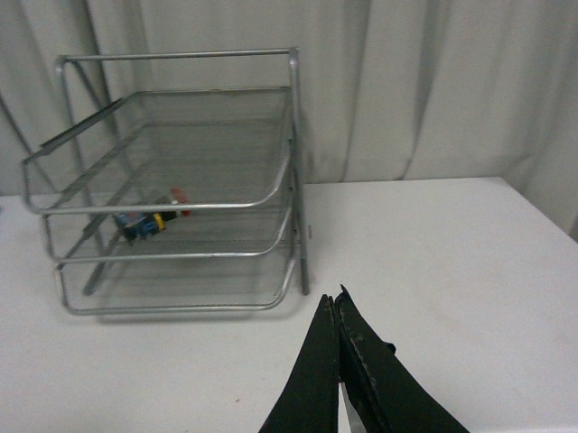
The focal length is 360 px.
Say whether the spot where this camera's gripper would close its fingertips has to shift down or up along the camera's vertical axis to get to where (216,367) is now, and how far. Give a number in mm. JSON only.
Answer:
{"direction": "down", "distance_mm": 127}

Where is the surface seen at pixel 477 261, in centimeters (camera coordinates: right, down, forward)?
(25.8, 5.5, 49.1)

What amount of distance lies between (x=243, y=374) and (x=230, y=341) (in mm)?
45

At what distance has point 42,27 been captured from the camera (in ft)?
1.688

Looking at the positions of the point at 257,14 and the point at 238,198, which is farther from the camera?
the point at 257,14

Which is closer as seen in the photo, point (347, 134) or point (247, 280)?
point (247, 280)

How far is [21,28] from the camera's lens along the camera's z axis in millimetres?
515

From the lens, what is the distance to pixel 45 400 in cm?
34.3

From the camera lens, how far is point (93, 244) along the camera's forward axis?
461 millimetres

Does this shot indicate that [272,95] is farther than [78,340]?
Yes

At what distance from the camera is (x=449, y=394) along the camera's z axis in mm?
331

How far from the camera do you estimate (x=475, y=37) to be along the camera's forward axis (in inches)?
20.88

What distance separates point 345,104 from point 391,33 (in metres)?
0.122

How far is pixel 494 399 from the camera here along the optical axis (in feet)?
1.067

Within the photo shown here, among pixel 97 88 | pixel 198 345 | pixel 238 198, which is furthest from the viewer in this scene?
pixel 97 88

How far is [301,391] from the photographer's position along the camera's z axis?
6.5cm

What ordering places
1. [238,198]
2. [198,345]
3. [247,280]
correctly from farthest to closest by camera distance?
[247,280] → [198,345] → [238,198]

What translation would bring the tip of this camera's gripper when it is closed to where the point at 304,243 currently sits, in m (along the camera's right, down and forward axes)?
(0.011, 0.005, 0.350)

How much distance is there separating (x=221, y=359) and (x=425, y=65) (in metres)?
0.519

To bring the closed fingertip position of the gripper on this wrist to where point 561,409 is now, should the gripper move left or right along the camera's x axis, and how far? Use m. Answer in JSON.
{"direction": "right", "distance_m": 0.232}

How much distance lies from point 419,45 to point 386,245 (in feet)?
1.012

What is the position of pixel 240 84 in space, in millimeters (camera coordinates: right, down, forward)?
(-79, -222, 581)

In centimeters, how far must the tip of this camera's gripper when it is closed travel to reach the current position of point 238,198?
24.2

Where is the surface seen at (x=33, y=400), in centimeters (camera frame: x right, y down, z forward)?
(-24.6, 17.3, 34.2)

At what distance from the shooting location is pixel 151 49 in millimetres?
528

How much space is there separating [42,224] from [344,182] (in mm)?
493

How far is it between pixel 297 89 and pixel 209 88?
0.746ft
